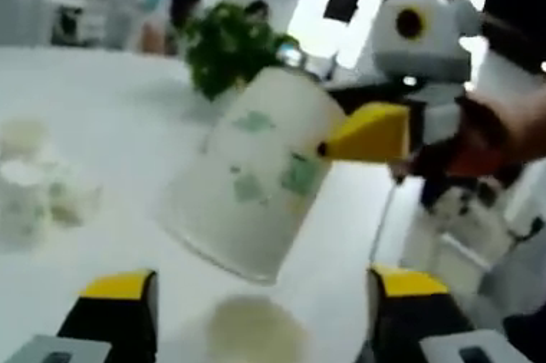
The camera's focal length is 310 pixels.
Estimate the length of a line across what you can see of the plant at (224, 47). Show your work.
Physical size ≈ 22.1 cm
Edges: (191, 70), (263, 23)
Apparent size = sqrt((263 - 191)^2 + (70 - 23)^2) = 86 px
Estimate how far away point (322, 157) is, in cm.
12.8
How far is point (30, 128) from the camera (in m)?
0.308
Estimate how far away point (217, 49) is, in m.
0.702
